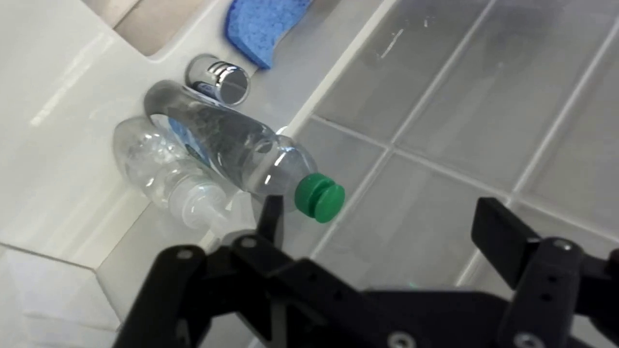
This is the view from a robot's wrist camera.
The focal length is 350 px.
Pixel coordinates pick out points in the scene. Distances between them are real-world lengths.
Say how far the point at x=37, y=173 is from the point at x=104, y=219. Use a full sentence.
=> The point at x=37, y=173 and the point at x=104, y=219 sit about 7.8 cm from each other.
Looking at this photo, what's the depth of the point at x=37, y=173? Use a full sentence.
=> From the look of it, the point at x=37, y=173 is 30.6 cm from the camera.
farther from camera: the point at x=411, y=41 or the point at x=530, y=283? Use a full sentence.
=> For the point at x=411, y=41 versus the point at x=530, y=283, the deeper object is the point at x=411, y=41.
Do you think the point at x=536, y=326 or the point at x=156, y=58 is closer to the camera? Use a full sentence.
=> Of the point at x=156, y=58 and the point at x=536, y=326, the one nearer the lens is the point at x=536, y=326.
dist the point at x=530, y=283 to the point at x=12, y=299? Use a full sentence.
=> The vector from the point at x=530, y=283 to the point at x=12, y=299 has a length of 32.3 cm.
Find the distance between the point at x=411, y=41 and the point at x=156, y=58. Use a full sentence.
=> Measured in 3D, the distance from the point at x=411, y=41 to the point at x=156, y=58 is 24.8 cm.
